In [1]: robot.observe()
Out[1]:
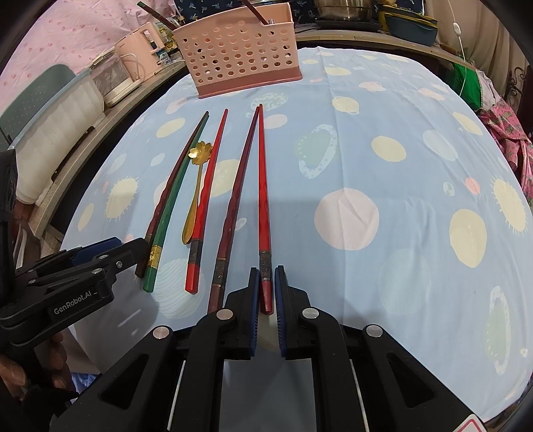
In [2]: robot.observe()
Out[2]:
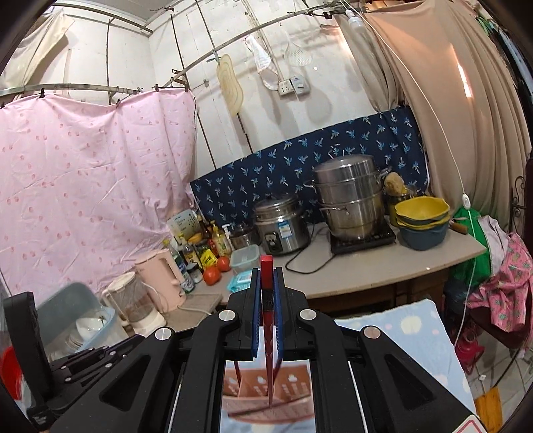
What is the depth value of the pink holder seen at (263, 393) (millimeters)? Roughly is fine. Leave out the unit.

313

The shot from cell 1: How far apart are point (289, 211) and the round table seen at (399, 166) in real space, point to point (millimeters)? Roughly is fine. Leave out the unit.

104

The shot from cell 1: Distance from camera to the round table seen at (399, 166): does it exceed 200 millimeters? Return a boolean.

false

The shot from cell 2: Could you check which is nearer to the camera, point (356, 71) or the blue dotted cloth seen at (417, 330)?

blue dotted cloth seen at (417, 330)

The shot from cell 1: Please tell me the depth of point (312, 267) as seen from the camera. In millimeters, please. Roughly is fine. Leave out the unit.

122

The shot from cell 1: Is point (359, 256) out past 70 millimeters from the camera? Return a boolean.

true

